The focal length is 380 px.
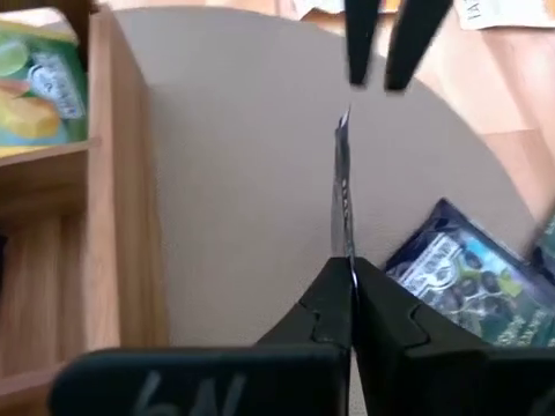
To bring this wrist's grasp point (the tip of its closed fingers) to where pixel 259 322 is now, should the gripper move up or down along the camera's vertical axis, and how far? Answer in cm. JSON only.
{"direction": "down", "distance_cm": 2.7}

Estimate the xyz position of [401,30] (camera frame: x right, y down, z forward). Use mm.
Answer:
(25, -36, 74)

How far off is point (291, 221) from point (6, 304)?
4.78 inches

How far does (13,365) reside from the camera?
14.9 cm

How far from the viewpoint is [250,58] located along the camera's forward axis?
229 mm

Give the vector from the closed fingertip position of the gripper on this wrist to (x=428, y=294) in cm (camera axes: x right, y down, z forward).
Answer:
(4.3, 1.7, 4.6)

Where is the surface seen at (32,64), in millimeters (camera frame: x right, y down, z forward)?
(-102, -61, 168)

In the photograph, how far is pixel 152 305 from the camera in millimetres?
149

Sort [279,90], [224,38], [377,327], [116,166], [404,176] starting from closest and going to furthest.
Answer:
[377,327], [116,166], [404,176], [279,90], [224,38]

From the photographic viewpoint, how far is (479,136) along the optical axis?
0.195m

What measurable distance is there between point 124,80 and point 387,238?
0.459 ft

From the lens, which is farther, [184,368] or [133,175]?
[133,175]

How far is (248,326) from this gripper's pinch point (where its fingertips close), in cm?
6.4

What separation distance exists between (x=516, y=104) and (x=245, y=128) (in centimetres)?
15.7

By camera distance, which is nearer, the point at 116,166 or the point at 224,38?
the point at 116,166

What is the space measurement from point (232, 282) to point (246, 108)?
3.90 inches

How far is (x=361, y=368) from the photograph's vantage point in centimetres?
8.6

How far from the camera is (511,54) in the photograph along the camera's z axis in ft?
0.738

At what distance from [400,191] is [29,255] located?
17.0 centimetres

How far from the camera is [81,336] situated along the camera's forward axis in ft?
0.505

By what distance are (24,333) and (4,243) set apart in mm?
42

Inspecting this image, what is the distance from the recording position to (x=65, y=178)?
6.17 inches

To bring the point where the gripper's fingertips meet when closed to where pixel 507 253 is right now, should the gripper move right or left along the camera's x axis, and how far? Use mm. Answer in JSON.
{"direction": "right", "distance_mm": 84}

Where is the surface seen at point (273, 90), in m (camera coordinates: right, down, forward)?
(-0.002, -0.067, 0.216)

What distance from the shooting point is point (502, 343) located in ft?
0.468

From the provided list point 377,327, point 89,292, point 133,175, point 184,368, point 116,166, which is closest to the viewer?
point 184,368

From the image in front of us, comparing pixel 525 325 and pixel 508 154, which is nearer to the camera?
pixel 525 325
